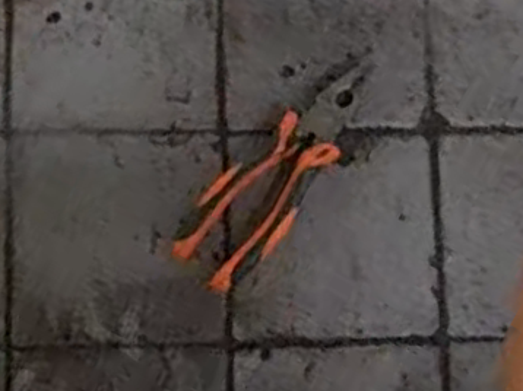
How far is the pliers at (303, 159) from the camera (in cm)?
68.1
